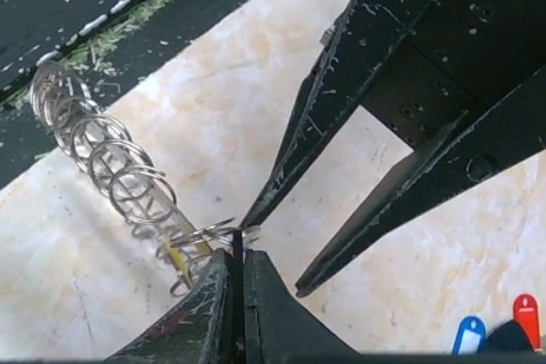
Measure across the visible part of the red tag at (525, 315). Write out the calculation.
Physical span ≈ 3.3 cm
Endpoints: (523, 293), (528, 337)
Span in pixels = √((528 - 523)² + (337 - 293)²) = 44 px
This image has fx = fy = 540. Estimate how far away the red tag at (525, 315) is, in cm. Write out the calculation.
Distance from the camera = focal length · physical span / span in pixels = 540 · 3.3 / 44 = 40.5 cm
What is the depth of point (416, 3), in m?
0.148
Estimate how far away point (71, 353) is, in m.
0.308
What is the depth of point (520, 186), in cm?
42.2
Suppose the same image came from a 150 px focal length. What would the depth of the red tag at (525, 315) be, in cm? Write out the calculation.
Distance from the camera = focal length · physical span / span in pixels = 150 · 3.3 / 44 = 11.2 cm
